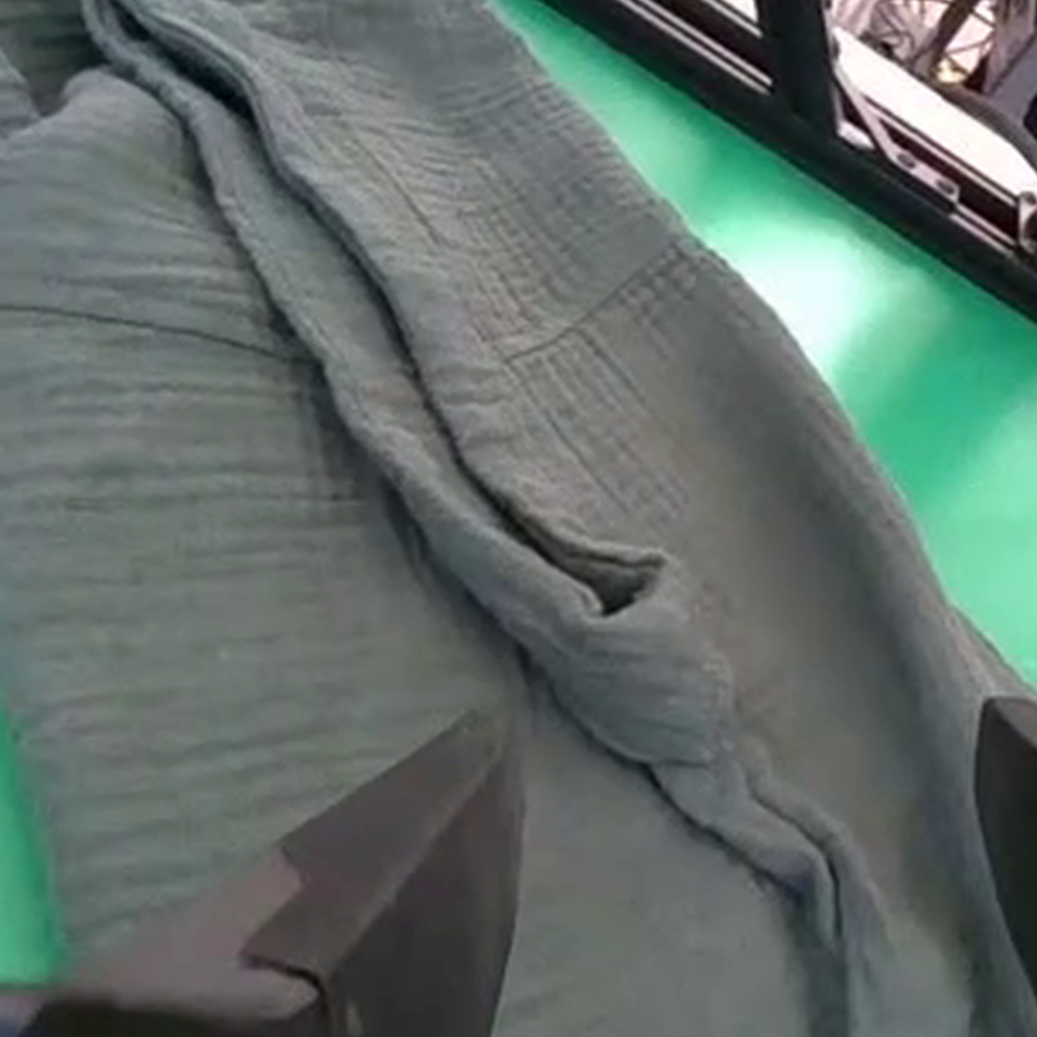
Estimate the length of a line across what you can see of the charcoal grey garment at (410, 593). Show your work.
True size ~ 19.3 cm
Edges: (9, 712), (866, 459)
Size in the image = sqrt((866 - 9)**2 + (712 - 459)**2) = 894 px
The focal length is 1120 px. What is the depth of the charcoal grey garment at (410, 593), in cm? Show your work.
Depth = focal length * true size / size in the image = 1120 * 19.3 / 894 = 24.2 cm
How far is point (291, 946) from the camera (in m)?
0.06
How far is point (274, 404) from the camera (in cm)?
22.9
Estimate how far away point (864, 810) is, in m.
0.25
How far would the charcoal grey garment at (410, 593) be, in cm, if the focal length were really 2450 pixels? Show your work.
Depth = focal length * true size / size in the image = 2450 * 19.3 / 894 = 52.9 cm
